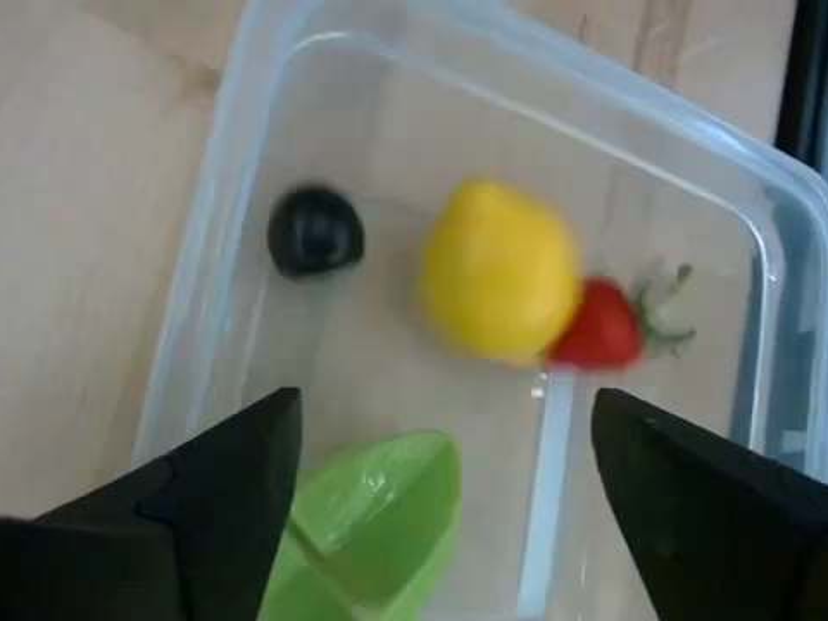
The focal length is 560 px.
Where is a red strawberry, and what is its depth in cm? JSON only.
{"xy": [602, 325], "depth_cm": 17.6}
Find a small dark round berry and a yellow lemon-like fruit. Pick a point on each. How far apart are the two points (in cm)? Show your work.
Small dark round berry: at (314, 232), depth ≈ 14.3 cm
Yellow lemon-like fruit: at (497, 273), depth ≈ 14.5 cm
Gap in the image plane ≈ 4.8 cm
Depth gap = 14.5 − 14.3 = 0.2 cm
Total distance = √(gap in the image plane² + depth gap²) = √(4.8² + 0.2²) = 4.8 cm
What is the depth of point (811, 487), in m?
0.063
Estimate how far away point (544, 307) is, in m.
0.150
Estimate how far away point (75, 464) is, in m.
0.137
